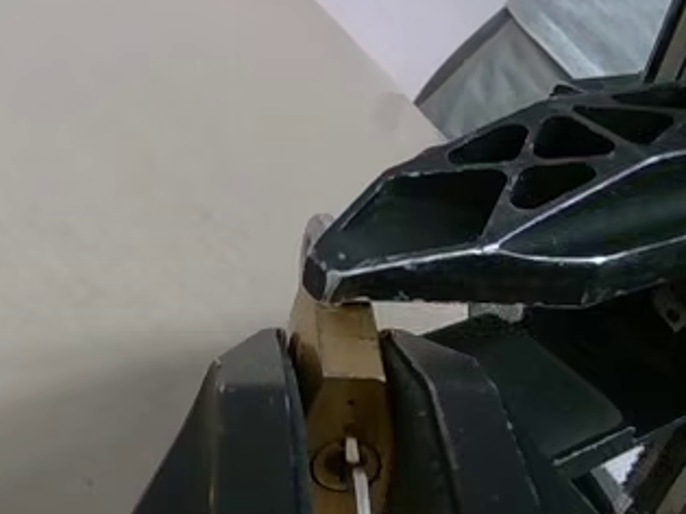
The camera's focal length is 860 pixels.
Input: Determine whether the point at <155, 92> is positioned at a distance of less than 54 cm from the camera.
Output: Yes.
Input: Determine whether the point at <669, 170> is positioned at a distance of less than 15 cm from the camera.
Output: Yes.
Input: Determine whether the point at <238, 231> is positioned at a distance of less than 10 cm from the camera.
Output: No.
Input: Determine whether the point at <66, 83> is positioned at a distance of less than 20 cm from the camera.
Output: No.
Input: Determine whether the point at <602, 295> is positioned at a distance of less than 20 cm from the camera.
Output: Yes.
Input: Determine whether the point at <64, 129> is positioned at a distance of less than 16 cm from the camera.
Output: No.
